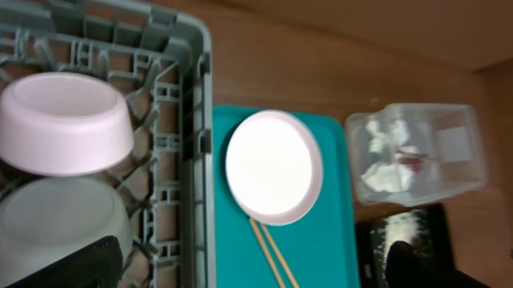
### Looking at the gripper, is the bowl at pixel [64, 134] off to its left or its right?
Left for the bowl at pixel [64, 134].

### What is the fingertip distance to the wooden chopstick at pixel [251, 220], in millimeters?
Something like 343mm.

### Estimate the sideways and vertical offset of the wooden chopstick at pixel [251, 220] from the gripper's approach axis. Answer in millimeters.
Shift 6mm left and 211mm down.

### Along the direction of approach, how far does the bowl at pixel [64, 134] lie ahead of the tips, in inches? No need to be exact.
Around 5in forward.

